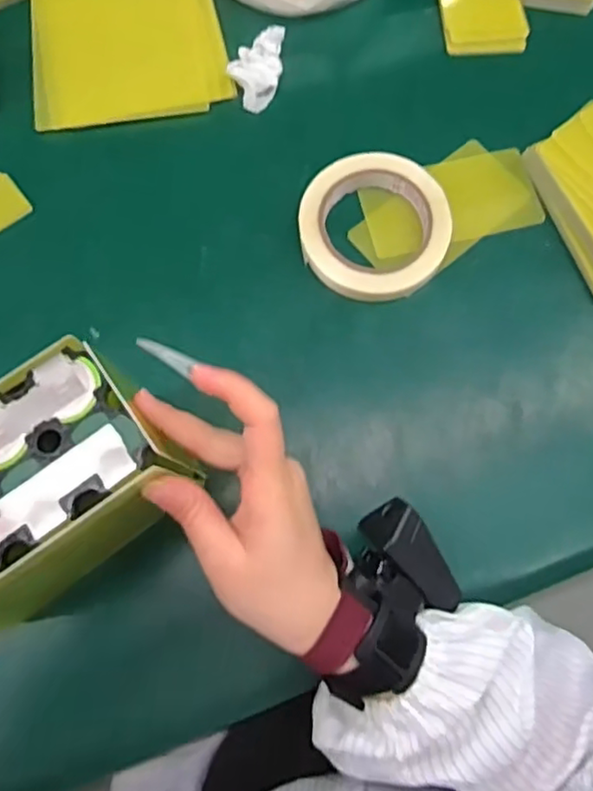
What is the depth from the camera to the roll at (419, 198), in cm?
47.5
